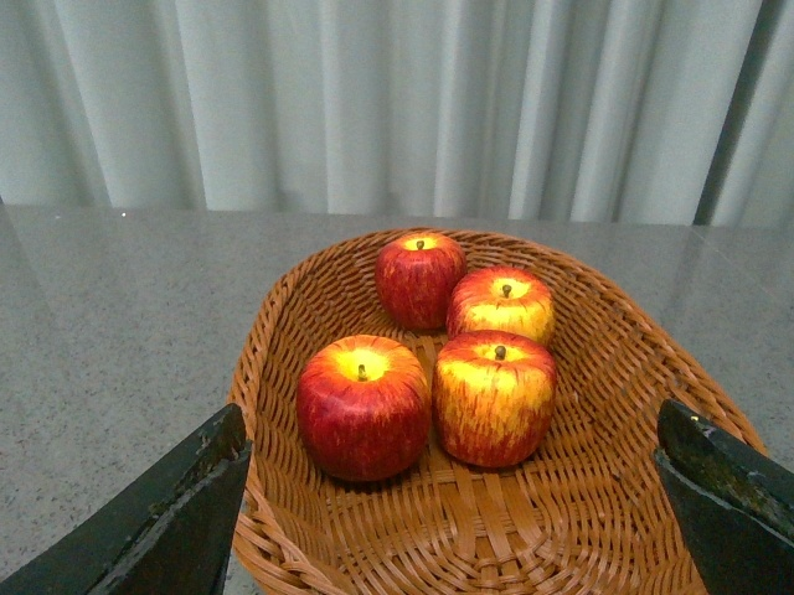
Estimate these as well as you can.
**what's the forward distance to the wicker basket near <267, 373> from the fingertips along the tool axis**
approx. 13.5 cm

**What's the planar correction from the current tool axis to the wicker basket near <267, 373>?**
7.9 cm to the left; 9.6 cm down

